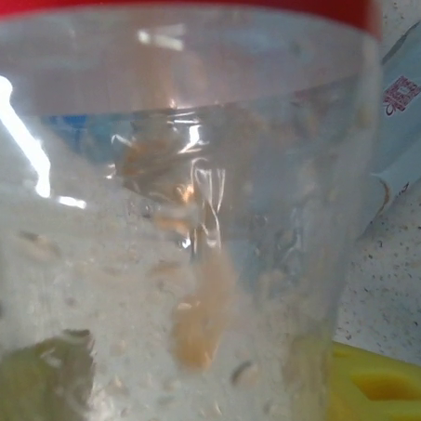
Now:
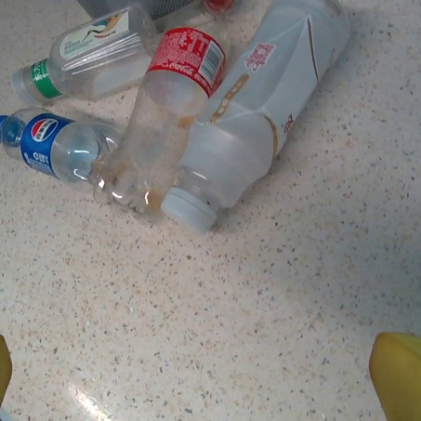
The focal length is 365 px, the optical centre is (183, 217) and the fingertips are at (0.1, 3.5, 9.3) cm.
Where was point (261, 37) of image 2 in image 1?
[406, 68]
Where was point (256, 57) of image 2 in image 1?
[395, 96]
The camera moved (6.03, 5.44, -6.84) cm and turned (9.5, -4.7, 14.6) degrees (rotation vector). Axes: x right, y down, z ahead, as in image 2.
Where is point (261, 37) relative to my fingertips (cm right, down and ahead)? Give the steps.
In image 1: (406, 68)
Lens distortion: small
Corrected for the turn = (406, 68) rotated by (-9.5, 4.7, -14.6) degrees = (395, 76)
Parallax in x = 395 − 261 = 134 px
Pixels from centre = 395 − 183 = 212 px
Depth = (focal length × move right − pixels from centre × move ahead) / parallax = (365 × 6.03 − 212 × (-6.84)) / 134 = (2200.95 − (-1450.08)) / 134 = 3651.03 / 134 = 27.2 cm
Right of the camera = (x − centre x) × depth / focal length = (261 − 183) × 27.2 / 365 = 5.8 cm
Down from the camera = (y − centre y) × depth / focal length = (37 − 217) × 27.2 / 365 = -13.4 cm
From the fingertips = (right, down, depth) − fingertips = (5.8, -13.4, 27.2) − (0.1, 3.5, 9.3) = (5.7, -16.9, 17.9) cm
Between the fingers? no
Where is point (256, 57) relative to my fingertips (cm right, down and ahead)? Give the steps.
In image 1: (395, 96)
Lens distortion: small
Corrected for the turn = (395, 96) rotated by (-9.5, 4.7, -14.6) degrees = (394, 103)
Parallax in x = 394 − 256 = 138 px
Pixels from centre = 394 − 183 = 211 px
Depth = (focal length × move right − pixels from centre × move ahead) / parallax = (365 × 6.03 − 211 × (-6.84)) / 138 = (2200.95 − (-1443.24)) / 138 = 3644.19 / 138 = 26.4 cm
Right of the camera ≈ 5.4 cm
Down from the camera ≈ -11.7 cm
From the fingertips = (right, down, depth) − fingertips = (5.4, -11.7, 26.4) − (0.1, 3.5, 9.3) = (5.3, -15.2, 17.1) cm
Between the fingers? no
